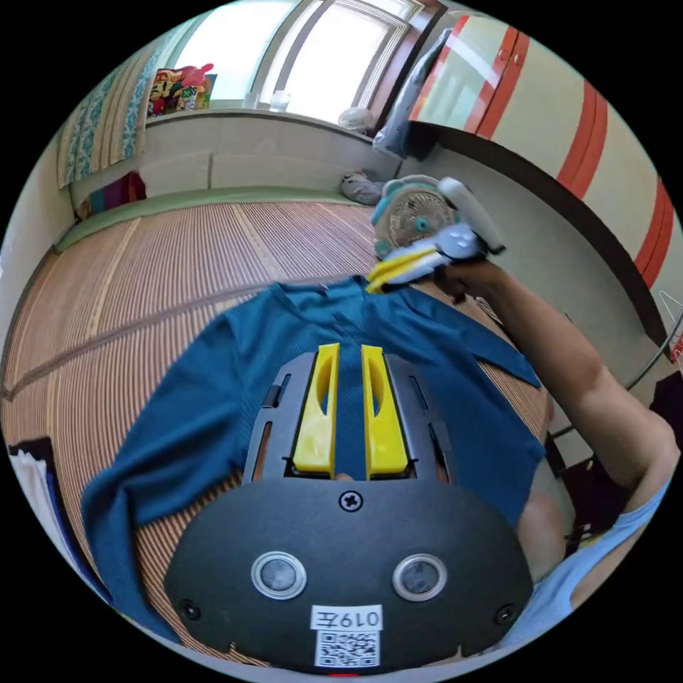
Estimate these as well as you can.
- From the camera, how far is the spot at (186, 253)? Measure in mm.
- ~372 mm
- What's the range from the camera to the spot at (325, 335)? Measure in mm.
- ~328 mm
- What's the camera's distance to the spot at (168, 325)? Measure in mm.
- ~258 mm
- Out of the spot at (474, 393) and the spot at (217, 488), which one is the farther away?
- The spot at (474, 393)
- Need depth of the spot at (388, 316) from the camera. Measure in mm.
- ~411 mm
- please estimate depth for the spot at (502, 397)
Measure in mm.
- ~371 mm
